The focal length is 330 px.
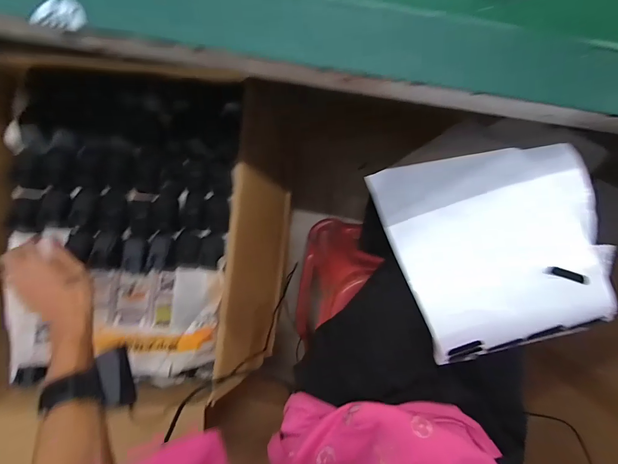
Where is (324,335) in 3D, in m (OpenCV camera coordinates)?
(0.022, 0.141, 0.463)

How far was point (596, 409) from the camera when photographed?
54.1 cm

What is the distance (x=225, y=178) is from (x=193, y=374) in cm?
38.7

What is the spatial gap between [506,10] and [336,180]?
1.137 m

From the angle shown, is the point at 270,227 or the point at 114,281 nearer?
the point at 114,281

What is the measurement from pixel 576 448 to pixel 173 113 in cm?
86.2

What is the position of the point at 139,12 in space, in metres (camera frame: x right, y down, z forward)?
(-0.562, -0.732, 1.105)

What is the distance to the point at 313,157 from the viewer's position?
88.7cm

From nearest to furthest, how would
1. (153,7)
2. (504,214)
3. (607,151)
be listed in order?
(504,214) → (607,151) → (153,7)

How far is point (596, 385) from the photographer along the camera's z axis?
55.2 centimetres

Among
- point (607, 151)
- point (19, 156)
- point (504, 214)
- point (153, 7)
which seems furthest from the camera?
point (153, 7)

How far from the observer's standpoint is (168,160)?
2.005ft

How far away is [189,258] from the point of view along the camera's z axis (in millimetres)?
610

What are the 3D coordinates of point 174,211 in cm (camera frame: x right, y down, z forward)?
(-24.6, -3.8, 62.0)

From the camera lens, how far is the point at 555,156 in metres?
0.326

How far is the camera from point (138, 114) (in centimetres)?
58.0

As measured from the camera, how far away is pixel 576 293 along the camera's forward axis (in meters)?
0.314

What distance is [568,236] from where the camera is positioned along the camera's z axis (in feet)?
1.045

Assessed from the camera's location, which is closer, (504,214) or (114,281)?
(504,214)

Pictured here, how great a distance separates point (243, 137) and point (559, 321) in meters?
0.534

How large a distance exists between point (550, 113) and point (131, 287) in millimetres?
668

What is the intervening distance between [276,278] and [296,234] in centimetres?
30.1

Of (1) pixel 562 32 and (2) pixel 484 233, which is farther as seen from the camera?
(1) pixel 562 32
